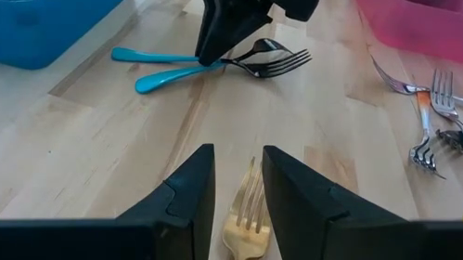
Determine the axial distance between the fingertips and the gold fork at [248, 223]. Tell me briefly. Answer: The approach depth from the fingertips to the gold fork at [248, 223] is about 2.2 in.
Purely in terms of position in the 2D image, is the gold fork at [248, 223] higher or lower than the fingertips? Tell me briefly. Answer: The gold fork at [248, 223] is lower in the 2D image.
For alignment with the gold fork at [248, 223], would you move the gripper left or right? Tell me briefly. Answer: In this image, the gold fork at [248, 223] sits on the gripper's right.
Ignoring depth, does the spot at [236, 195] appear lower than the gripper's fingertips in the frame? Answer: Yes.
